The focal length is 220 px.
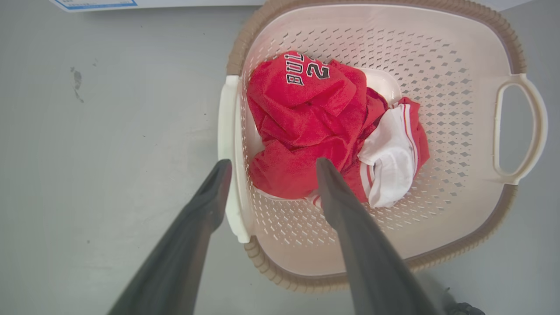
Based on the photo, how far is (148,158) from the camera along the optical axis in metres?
0.274

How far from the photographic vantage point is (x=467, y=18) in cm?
19.2

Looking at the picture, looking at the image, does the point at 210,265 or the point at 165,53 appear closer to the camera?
the point at 165,53

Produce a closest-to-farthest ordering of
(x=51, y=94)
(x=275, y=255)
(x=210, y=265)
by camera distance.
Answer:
(x=275, y=255)
(x=51, y=94)
(x=210, y=265)

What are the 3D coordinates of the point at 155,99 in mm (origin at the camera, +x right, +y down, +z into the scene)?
(-155, -65, 269)

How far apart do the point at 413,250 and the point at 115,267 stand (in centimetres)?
36.9

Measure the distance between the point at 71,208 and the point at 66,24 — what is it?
8.82 inches

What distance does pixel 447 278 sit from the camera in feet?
1.399

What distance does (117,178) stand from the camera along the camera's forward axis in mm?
268

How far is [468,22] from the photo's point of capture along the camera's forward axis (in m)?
0.196

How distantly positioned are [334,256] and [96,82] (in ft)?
1.105

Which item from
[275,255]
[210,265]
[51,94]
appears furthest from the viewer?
[210,265]

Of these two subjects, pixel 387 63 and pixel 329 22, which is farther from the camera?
pixel 387 63

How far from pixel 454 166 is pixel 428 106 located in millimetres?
93

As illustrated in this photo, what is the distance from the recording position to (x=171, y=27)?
263 millimetres

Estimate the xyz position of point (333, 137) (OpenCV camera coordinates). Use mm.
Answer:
(71, -17, 277)

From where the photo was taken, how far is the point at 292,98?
0.845 ft

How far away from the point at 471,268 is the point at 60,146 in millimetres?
750

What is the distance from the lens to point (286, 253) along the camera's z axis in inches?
7.95

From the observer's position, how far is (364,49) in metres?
0.260

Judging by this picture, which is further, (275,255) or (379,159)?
(379,159)

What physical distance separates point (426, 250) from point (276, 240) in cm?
15.9

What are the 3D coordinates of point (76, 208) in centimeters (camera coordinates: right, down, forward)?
(-25.3, 7.3, 25.9)
